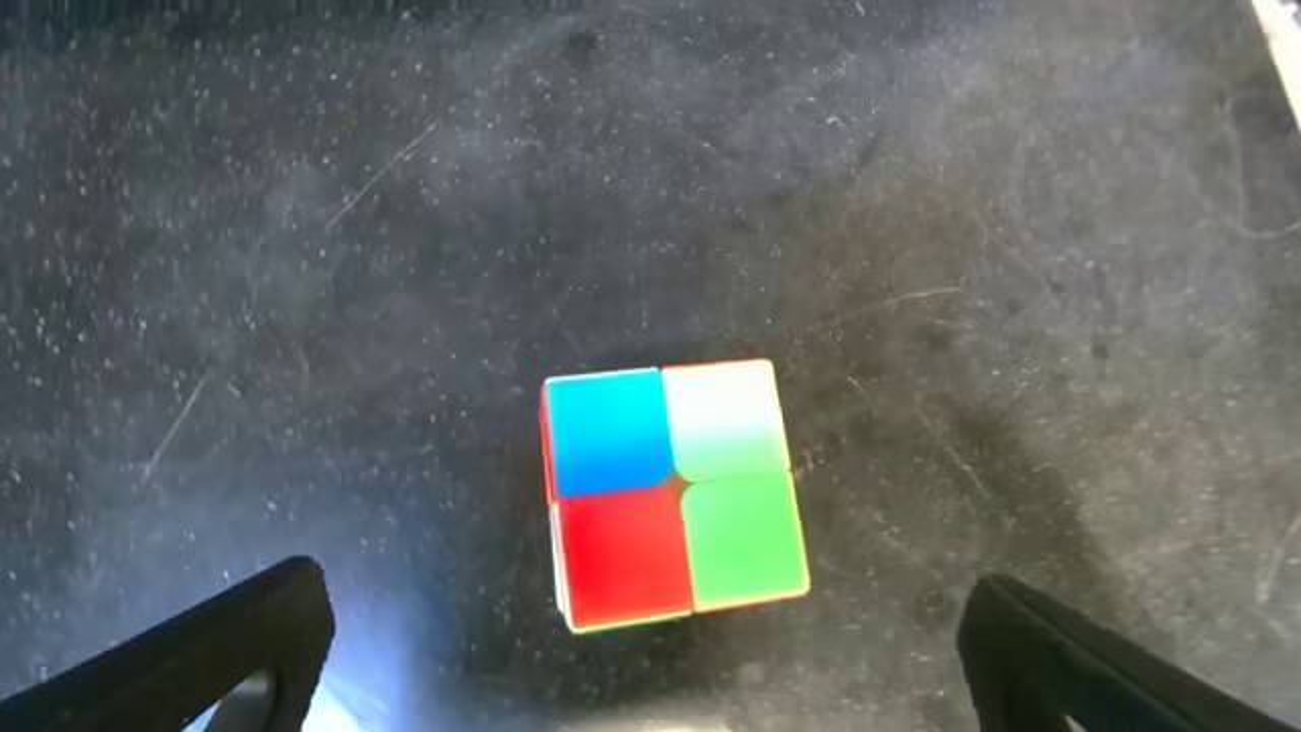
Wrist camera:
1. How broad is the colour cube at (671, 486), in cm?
4.9 cm, roughly.
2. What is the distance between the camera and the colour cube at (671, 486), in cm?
13.3 cm or so.
